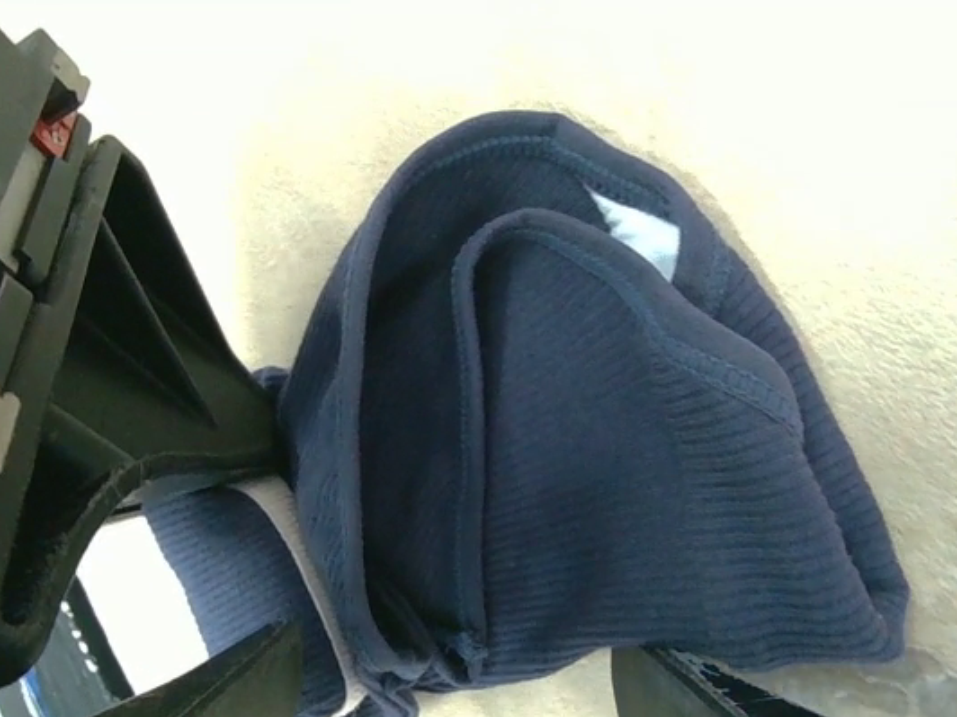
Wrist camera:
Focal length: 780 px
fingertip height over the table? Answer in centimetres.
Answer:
2.5
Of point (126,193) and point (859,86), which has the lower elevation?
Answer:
point (859,86)
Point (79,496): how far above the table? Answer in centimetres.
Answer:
8.2
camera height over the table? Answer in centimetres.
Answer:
12.5
